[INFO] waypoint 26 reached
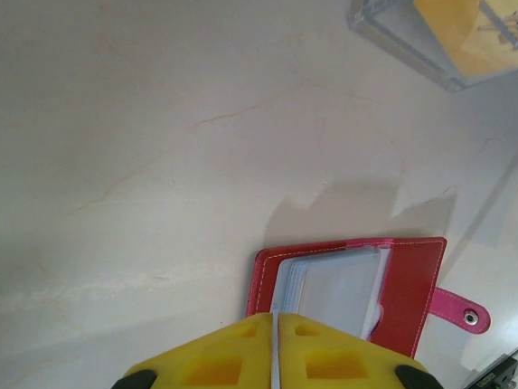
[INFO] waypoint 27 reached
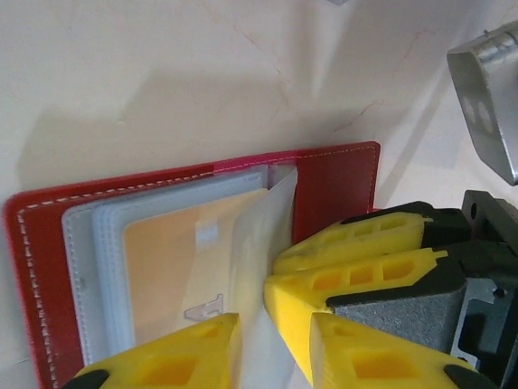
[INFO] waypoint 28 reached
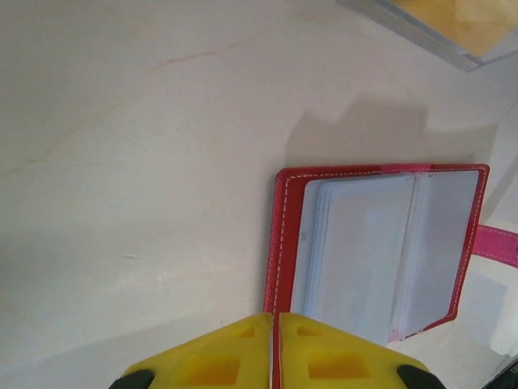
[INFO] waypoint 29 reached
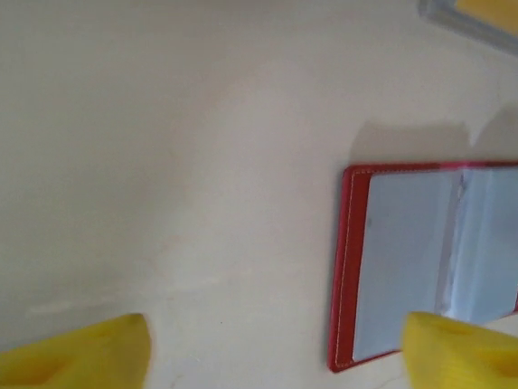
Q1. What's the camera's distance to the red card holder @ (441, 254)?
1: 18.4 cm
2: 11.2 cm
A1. 1

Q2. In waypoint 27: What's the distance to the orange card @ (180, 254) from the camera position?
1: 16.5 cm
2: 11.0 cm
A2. 2

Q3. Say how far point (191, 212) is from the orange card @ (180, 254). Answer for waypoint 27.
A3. 1.4 cm

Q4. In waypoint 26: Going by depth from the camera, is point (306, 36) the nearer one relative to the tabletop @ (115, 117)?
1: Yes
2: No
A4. 2

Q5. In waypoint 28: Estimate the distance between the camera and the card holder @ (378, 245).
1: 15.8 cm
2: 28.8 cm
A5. 1

